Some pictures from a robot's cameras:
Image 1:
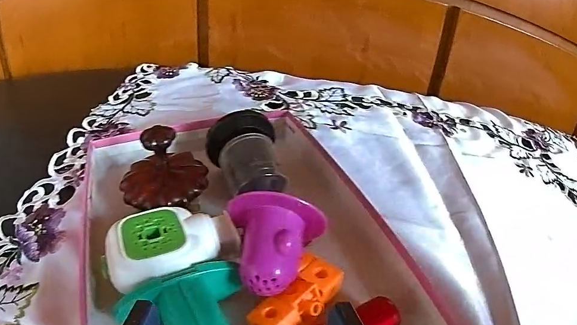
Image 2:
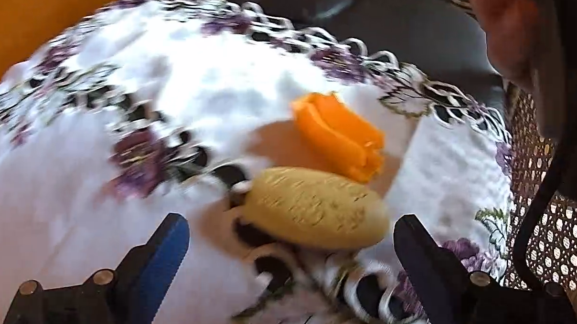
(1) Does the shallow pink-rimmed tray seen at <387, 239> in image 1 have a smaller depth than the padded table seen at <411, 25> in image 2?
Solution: yep
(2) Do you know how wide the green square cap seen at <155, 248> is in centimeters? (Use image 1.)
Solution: 3.5
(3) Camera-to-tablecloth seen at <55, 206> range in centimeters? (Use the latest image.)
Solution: 15.1
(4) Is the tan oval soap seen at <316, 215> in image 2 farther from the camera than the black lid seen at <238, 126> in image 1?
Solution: nope
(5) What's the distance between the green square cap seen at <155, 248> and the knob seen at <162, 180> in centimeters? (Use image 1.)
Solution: 7.1
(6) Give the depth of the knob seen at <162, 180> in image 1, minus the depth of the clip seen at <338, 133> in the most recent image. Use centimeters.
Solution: 7.7
